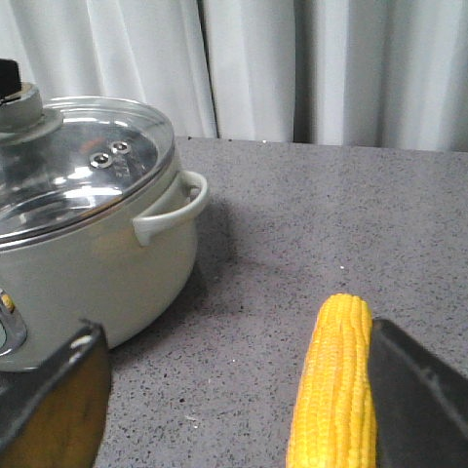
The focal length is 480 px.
[request] My hand camera: how far up or down to the corn near (316, 441) from my aim? A rough figure will do.
[reply] down 137 mm
[request] How far must the arm move sideways so the gripper is aligned with the corn near (316, 441)? A rough figure will do.
[reply] right 45 mm
[request] From this vantage point, how far off is the corn near (316, 441)? A rough figure will do.
[reply] 268 mm
